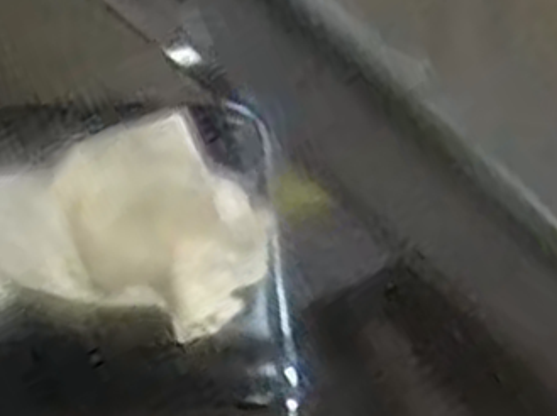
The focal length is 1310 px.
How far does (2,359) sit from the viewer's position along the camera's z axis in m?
1.538

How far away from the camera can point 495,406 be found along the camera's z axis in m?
1.880

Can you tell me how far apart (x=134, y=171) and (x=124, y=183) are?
16mm

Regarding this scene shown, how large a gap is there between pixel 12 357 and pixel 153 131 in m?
0.373

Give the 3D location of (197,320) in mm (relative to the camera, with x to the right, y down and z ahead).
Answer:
(-78, 108, 1246)

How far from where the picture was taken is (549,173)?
1.768 m

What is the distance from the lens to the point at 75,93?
1565 mm

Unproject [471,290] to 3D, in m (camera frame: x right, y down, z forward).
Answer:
(0.266, 0.114, 1.825)

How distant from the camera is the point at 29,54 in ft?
5.161

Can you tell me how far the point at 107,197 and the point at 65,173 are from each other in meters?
0.055

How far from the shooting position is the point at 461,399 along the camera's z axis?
187.3 cm

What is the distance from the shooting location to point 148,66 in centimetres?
150.2

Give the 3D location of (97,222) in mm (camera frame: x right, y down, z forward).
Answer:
(-184, 15, 1316)

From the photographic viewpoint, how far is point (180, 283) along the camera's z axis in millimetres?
1260

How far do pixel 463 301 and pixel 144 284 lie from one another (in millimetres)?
690

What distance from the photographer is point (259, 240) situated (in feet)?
4.348

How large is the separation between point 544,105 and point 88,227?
0.659 meters
